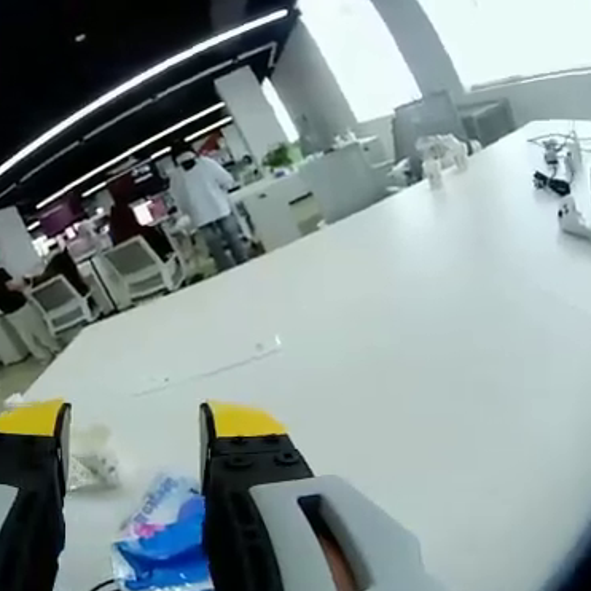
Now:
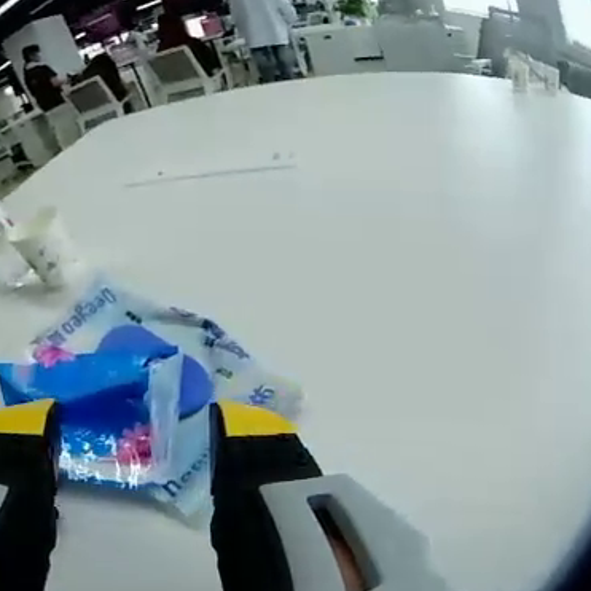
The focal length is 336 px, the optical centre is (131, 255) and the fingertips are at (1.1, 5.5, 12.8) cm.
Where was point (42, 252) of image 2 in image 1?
[104, 461]
